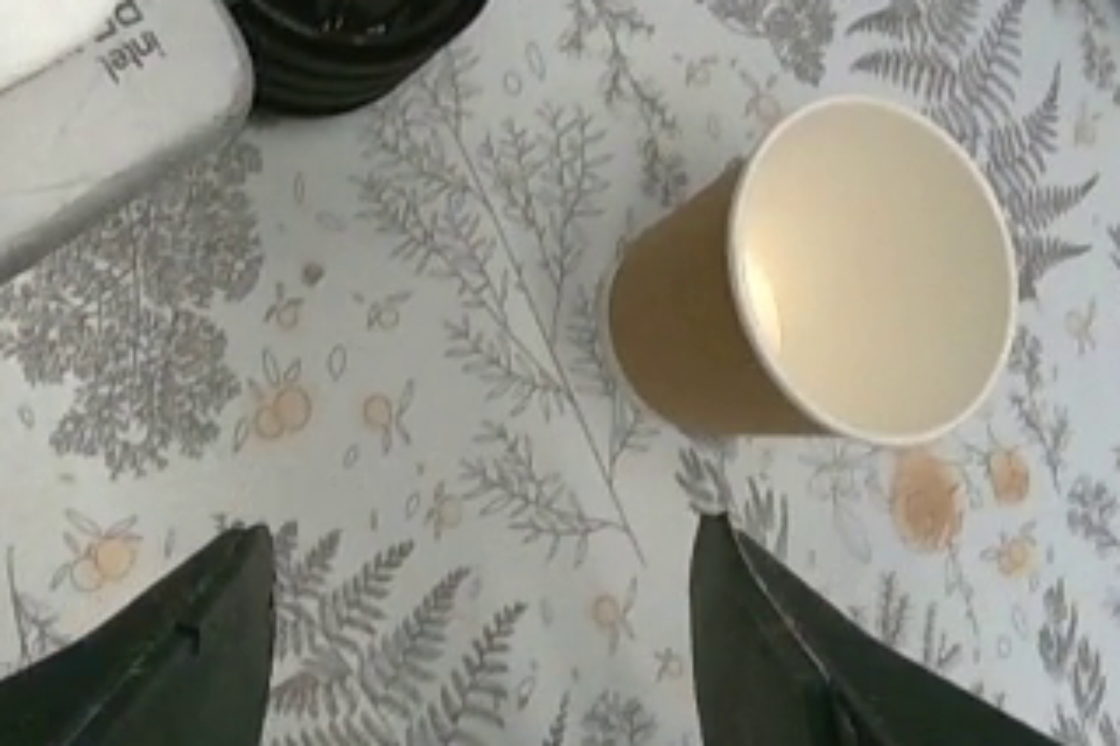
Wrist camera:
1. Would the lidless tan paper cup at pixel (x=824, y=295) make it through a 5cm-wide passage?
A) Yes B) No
B
